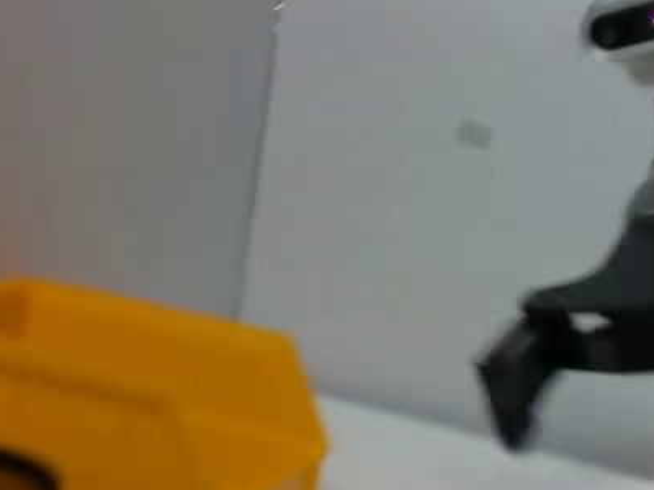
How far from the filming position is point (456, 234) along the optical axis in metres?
0.879

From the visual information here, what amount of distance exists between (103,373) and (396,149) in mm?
473

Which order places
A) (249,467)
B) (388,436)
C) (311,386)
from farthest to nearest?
(311,386)
(388,436)
(249,467)

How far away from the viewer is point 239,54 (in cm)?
86.9

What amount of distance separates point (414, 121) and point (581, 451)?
324 millimetres

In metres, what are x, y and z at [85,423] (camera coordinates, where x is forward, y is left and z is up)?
(0.485, 0.115, -0.086)

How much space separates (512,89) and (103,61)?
353 millimetres

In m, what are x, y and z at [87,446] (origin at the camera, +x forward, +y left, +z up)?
(0.487, 0.115, -0.097)

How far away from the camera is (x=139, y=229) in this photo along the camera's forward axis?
76.9 centimetres

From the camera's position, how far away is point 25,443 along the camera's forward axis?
1.644 feet

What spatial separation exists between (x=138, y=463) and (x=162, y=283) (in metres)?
0.350

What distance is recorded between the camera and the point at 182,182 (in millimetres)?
815

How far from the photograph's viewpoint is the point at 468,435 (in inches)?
33.25

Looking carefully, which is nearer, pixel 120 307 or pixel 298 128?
pixel 120 307

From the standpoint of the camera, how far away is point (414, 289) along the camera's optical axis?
0.896 meters

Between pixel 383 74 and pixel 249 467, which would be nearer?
pixel 249 467

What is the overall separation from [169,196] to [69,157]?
0.139 m

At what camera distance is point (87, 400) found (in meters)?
0.483

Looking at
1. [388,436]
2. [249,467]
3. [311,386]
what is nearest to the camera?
[249,467]

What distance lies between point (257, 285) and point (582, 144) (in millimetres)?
328

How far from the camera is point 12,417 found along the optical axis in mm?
501

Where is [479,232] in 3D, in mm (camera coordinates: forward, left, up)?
(872, -135, 11)
